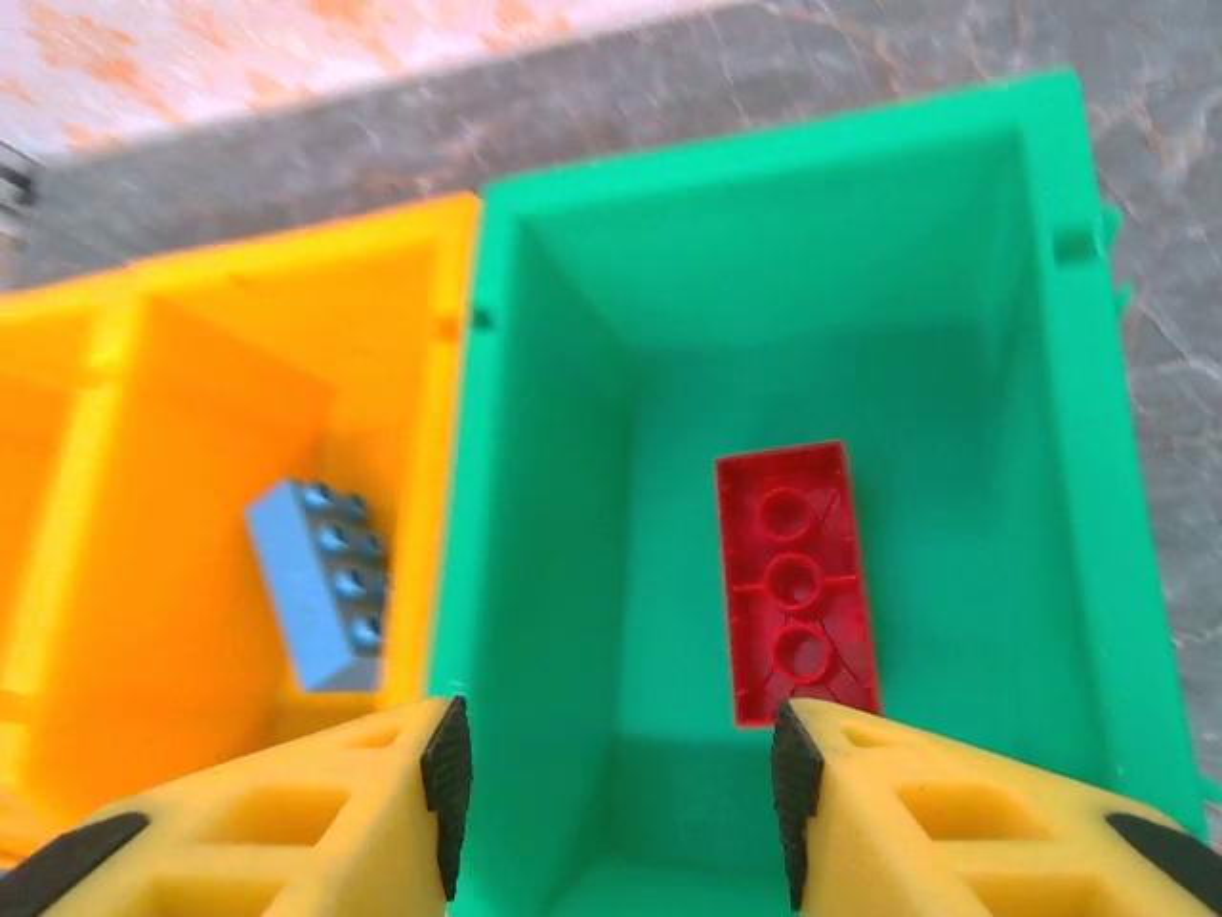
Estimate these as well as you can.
- What distance is the chunky red block from the camera at?
A) 168 mm B) 282 mm C) 101 mm
- A) 168 mm
- What distance is the blue lego from the camera at?
A) 219 mm B) 140 mm C) 342 mm
- A) 219 mm
- Roughly how long would you say the blue lego is?
A) 94 mm B) 67 mm
- B) 67 mm
